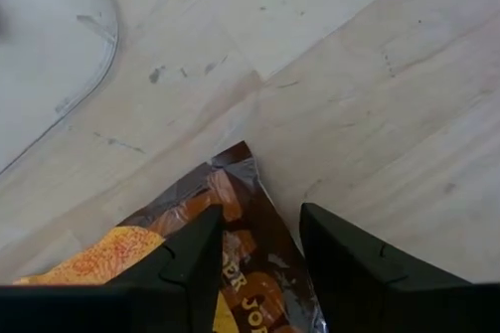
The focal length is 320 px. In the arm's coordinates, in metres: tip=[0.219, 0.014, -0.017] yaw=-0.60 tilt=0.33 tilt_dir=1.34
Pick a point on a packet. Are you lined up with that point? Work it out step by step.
Packet: at (243, 159)
Where the gripper would land: (259, 213)
Gap right in the picture ~ -0.005 m
Gap up in the picture ~ 0.018 m
Picture right, in the arm's axes = (cos(yaw), sin(yaw)) = (cos(-0.60), sin(-0.60)) = (0.825, -0.565)
Picture up, in the arm's axes = (-sin(yaw), cos(yaw)) = (0.565, 0.825)
Move = gap right * picture right + gap up * picture up = -0.005 * (0.825, -0.565) + 0.018 * (0.565, 0.825) = (0.006, 0.018) m
New position = tip + move = (0.219, 0.014) + (0.006, 0.018) = (0.225, 0.032) m
Length of the move = sqrt(0.006**2 + 0.018**2) = 0.019 m
Lined up (within 0.02 m)? 0.019 < 0.02, so yes
